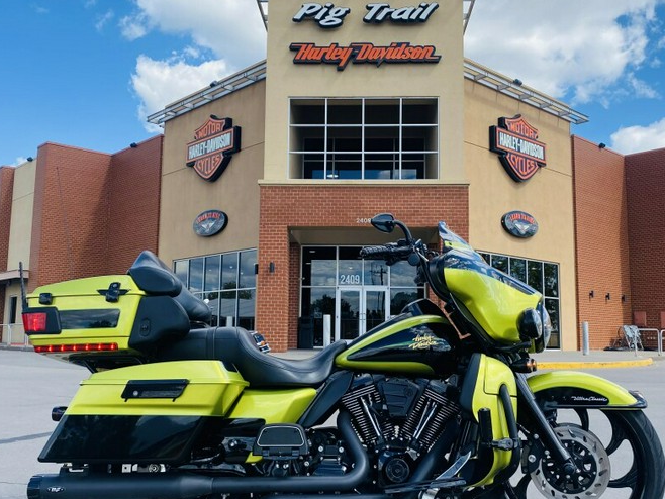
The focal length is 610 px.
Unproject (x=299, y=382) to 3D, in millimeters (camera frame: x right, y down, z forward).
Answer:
(-173, 705, 3229)

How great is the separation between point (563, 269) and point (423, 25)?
11266mm

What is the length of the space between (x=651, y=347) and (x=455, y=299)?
87.5 feet

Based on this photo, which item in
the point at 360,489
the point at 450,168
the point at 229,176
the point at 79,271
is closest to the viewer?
the point at 360,489

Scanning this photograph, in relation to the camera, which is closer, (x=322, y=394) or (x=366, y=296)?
(x=322, y=394)

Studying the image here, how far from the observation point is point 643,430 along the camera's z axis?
321 cm

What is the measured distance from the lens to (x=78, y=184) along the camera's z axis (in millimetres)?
29809

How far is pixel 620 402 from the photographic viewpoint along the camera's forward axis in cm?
321

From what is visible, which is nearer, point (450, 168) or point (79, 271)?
point (450, 168)

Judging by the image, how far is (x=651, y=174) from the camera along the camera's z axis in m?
27.3

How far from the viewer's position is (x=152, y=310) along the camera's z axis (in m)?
3.26

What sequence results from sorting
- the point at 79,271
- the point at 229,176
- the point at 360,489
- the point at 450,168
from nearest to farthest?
the point at 360,489, the point at 450,168, the point at 229,176, the point at 79,271

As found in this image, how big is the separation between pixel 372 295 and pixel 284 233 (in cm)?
448

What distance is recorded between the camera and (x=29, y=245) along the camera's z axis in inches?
1180

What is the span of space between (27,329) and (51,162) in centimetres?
2891

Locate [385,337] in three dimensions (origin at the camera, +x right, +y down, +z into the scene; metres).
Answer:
(0.28, 0.46, 3.19)

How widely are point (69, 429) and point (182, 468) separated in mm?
618

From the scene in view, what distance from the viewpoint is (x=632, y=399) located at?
10.6ft

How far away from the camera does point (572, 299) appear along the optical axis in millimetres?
24287

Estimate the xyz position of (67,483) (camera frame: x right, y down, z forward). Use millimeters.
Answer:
(-1377, 1215, 3183)

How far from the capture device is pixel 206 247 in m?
23.5

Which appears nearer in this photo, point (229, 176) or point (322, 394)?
point (322, 394)

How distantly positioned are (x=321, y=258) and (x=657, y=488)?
1862cm
